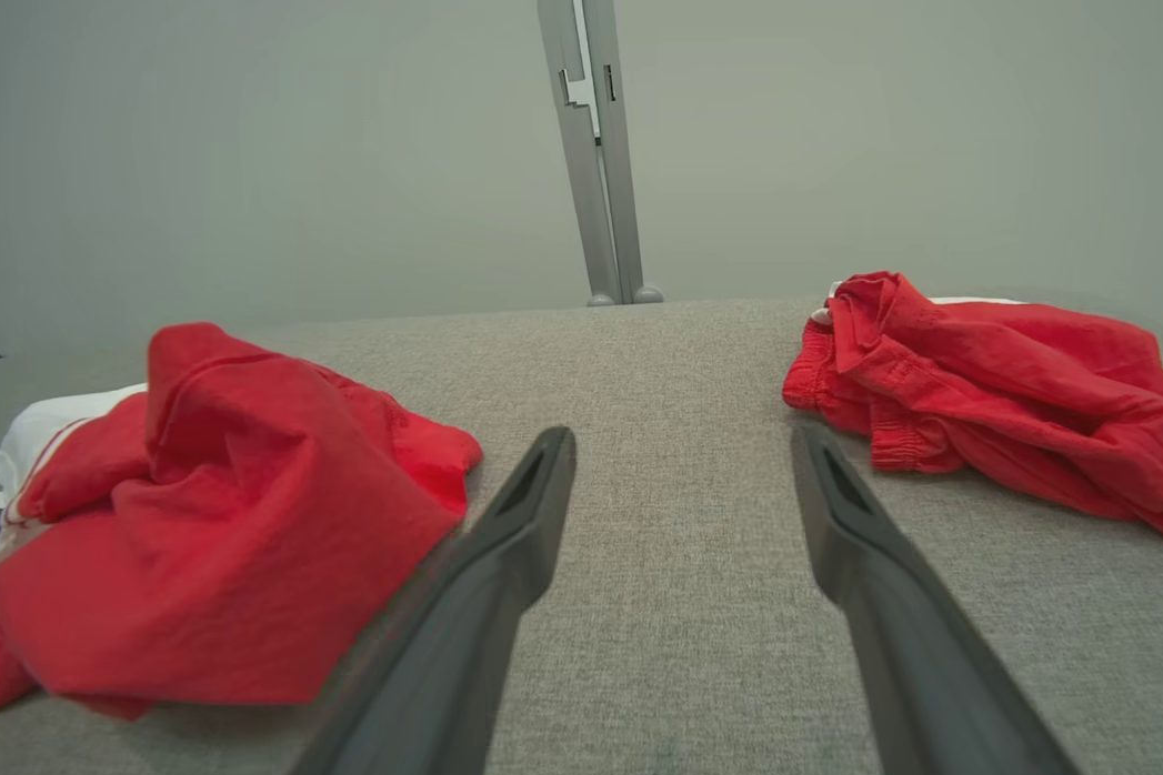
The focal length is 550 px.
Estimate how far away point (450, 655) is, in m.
0.065
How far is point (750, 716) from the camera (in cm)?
15.9
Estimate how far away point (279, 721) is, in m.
0.165
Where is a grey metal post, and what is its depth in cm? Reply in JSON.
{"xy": [595, 155], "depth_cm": 59.7}
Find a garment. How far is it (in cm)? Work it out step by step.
Position in the image: (229, 522)
Edge pixels: (214, 703), (219, 328)
Apparent span = √((219 - 214)² + (703 - 328)²) = 375 px
True span ≈ 10.5 cm
Depth = focal length × true span / apparent span = 550 × 10.5 / 375 = 15.4 cm
